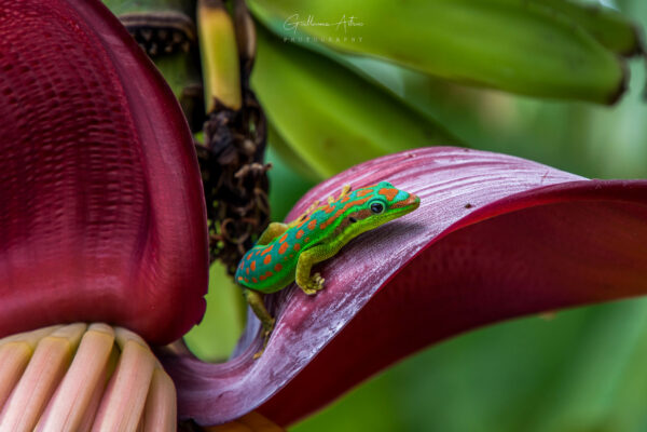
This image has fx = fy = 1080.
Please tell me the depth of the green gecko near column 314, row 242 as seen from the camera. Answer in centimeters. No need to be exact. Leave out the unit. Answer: 30
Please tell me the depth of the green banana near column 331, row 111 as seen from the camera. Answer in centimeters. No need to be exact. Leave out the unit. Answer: 44
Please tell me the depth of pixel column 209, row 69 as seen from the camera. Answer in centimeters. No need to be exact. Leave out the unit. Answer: 35
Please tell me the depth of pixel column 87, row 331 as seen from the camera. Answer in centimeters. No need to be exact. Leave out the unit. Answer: 30
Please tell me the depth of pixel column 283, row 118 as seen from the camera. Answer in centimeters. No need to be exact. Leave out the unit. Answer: 44
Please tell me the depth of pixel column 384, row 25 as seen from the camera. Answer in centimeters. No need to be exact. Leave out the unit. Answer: 39
